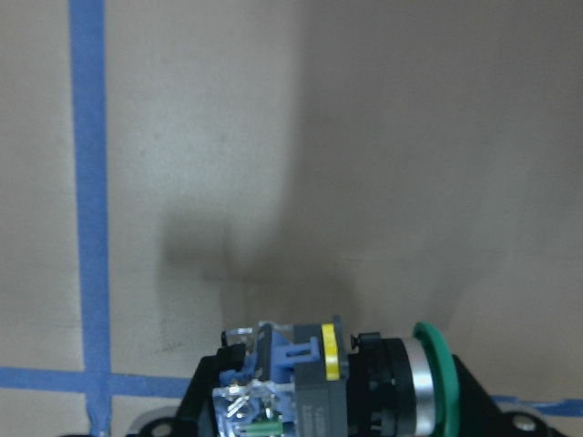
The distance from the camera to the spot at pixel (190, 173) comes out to 5.5 inches.
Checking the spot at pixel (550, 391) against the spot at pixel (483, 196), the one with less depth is the spot at pixel (483, 196).
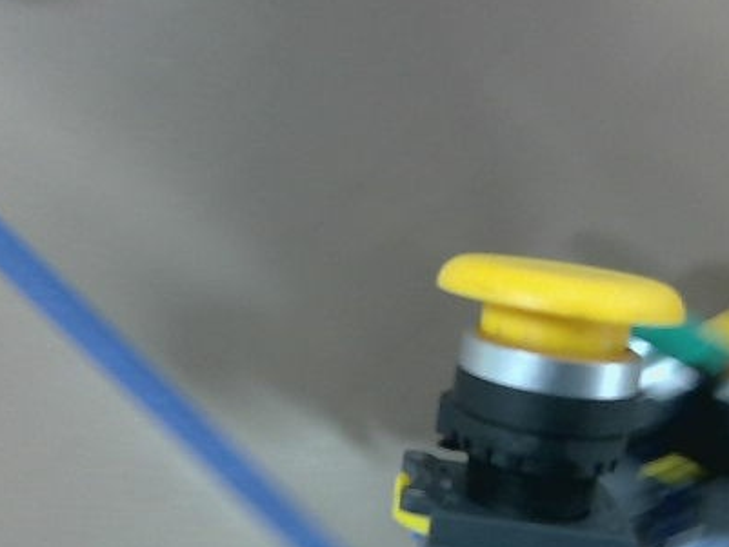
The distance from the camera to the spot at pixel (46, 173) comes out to 9.0 inches.
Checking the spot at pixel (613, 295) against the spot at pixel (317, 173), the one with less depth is the spot at pixel (613, 295).
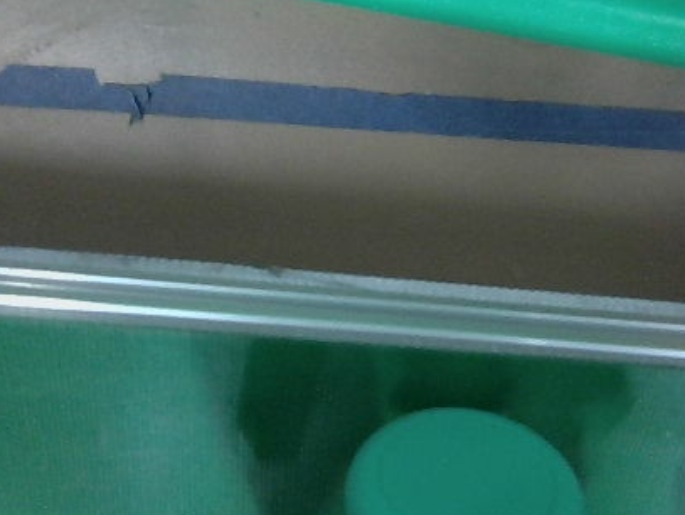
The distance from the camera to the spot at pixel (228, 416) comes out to 5.8 inches.
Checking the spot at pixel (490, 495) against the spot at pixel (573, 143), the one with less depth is the spot at pixel (490, 495).
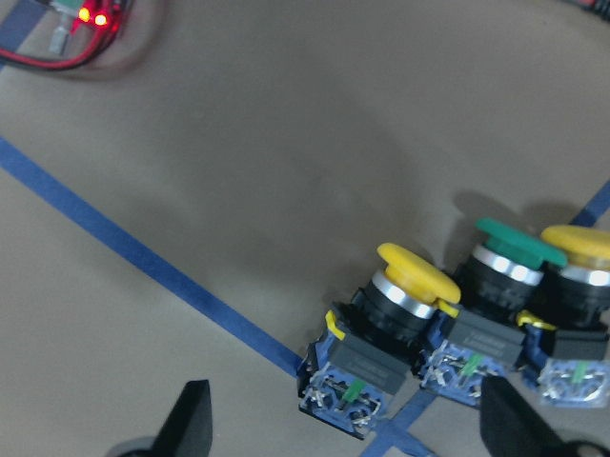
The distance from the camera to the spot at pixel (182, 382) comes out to 8.0 inches.
